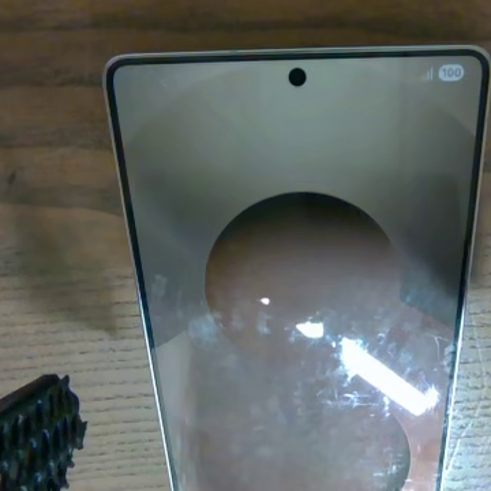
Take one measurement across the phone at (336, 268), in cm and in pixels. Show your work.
True size: about 7.6 cm
Edges: (136, 270), (468, 267)
Size in the image = sqrt((468 - 136)^2 + (270 - 267)^2) = 332 px
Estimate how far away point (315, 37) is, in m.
0.093
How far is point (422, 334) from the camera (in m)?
0.108
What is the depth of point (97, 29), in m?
0.091
